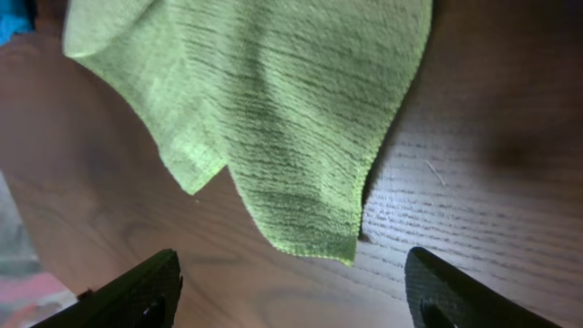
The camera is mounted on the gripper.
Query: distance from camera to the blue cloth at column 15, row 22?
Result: 11.9 in
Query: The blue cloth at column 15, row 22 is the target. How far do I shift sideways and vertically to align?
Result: left by 11.2 in, then up by 3.0 in
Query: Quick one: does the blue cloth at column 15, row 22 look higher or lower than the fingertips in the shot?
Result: higher
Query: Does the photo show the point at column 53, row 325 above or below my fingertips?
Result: below
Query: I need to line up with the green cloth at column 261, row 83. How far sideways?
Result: left by 0.5 in
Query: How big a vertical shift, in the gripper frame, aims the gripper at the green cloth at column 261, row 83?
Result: up by 1.9 in
